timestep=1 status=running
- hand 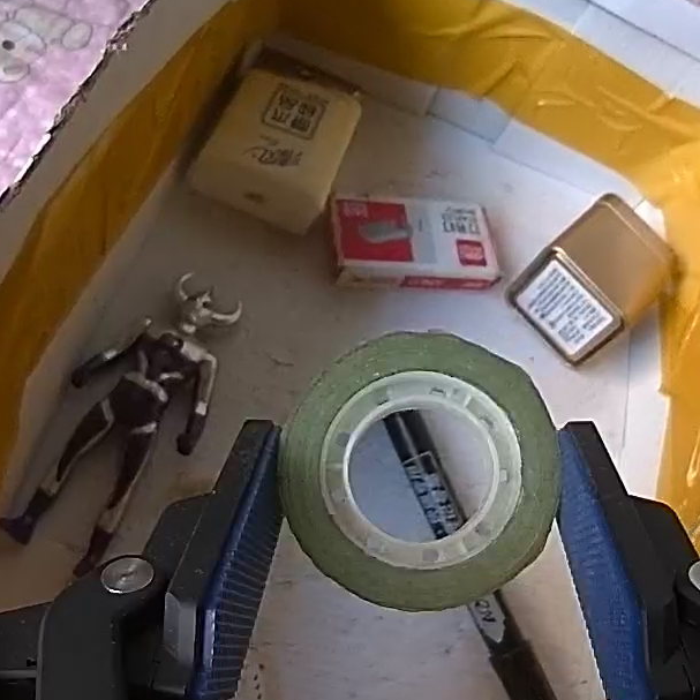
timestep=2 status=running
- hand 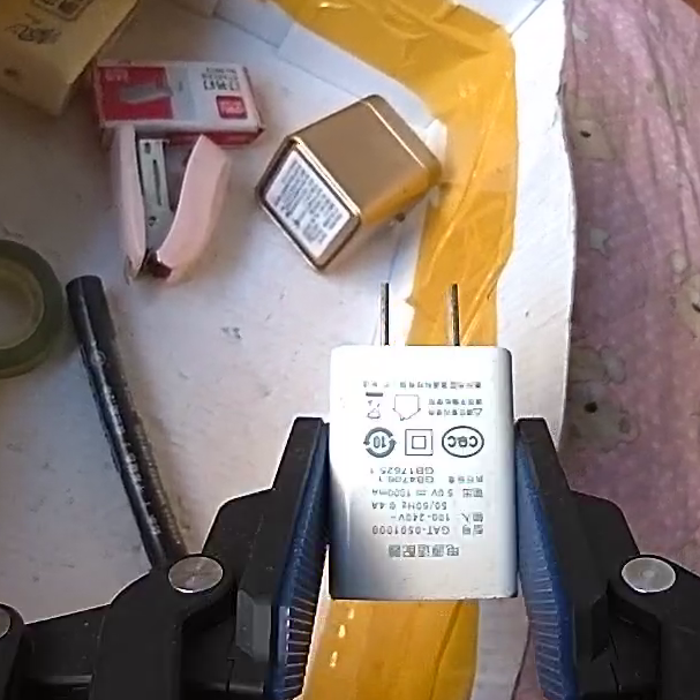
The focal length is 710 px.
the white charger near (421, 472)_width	29 mm
